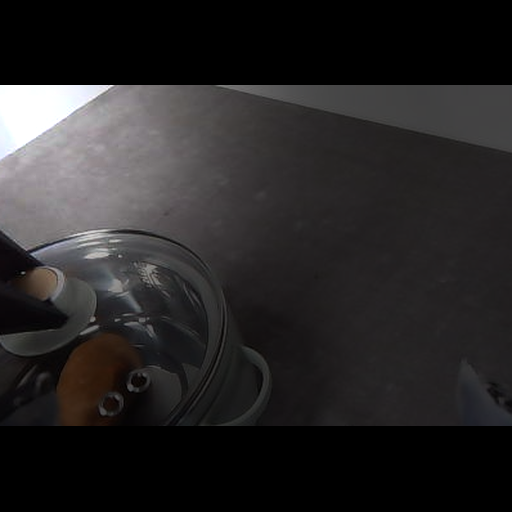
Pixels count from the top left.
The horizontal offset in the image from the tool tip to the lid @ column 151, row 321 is 0.10 metres to the left.
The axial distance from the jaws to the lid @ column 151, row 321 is 0.36 metres.
